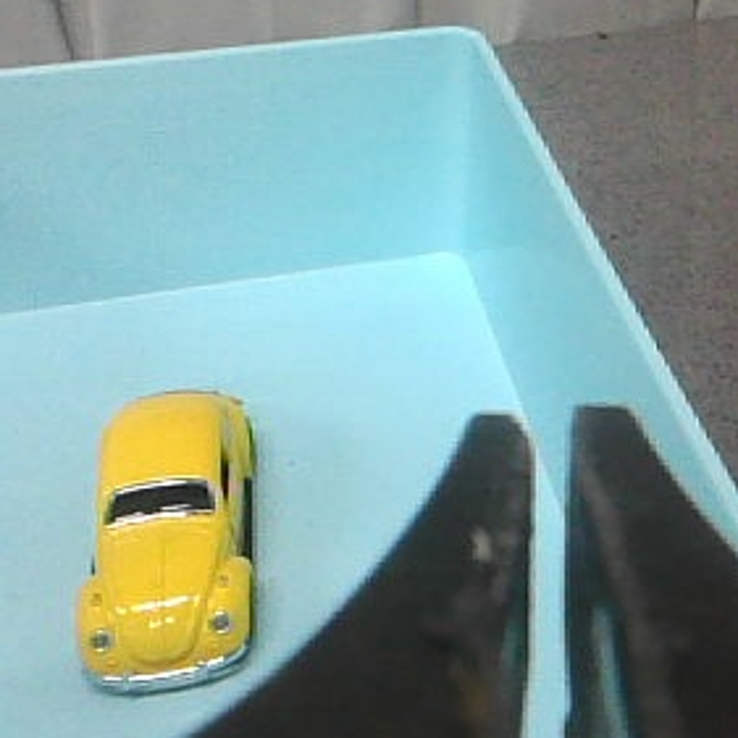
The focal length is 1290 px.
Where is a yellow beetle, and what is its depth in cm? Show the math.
Location: (174, 542)
Edges: (165, 395), (165, 686)
Span in pixels = 686 − 395 = 291 px
True span ≈ 8.5 cm
Depth = focal length × true span / span in pixels = 1290 × 8.5 / 291 = 37.7 cm
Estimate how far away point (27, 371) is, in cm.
47.0
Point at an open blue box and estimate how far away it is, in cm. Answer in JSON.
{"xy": [584, 237], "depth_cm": 37.2}
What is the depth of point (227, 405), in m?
0.413
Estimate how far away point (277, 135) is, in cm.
49.1
